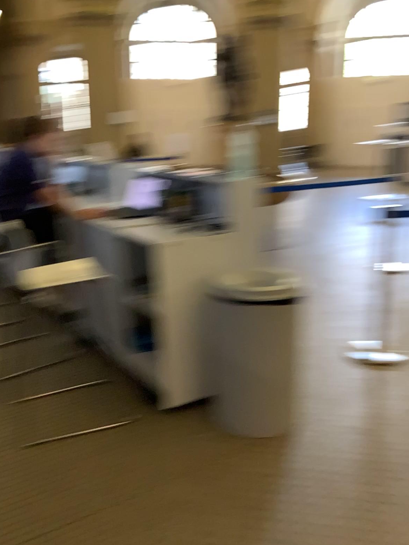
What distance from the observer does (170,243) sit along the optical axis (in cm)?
281

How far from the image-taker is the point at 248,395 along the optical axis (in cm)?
265

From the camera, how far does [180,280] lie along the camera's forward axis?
2794mm

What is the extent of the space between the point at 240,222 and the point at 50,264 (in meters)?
1.03

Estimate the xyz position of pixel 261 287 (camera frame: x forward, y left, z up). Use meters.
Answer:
(2.65, -0.27, -0.07)

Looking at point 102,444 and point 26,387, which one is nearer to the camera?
point 102,444

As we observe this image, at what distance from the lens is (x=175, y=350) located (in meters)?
2.84

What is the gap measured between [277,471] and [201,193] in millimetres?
1798

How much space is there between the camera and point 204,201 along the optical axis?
11.5 feet

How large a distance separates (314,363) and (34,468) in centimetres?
177

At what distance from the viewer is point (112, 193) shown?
14.1 ft

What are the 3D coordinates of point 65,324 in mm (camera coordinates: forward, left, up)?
(4078, 1006, -376)

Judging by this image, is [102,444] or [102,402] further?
[102,402]

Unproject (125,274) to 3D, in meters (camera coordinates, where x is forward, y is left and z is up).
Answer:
(3.36, 0.47, -0.01)

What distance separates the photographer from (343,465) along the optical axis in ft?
8.10

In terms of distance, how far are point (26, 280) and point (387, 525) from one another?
1811 millimetres

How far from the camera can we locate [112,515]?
2.16 meters

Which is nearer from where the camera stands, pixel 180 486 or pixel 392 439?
pixel 180 486

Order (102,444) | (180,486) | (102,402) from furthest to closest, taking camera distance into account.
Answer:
1. (102,402)
2. (102,444)
3. (180,486)

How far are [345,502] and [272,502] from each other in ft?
0.94

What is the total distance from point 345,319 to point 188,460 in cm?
207

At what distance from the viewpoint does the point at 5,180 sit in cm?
321

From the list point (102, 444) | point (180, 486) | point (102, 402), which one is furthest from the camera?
point (102, 402)
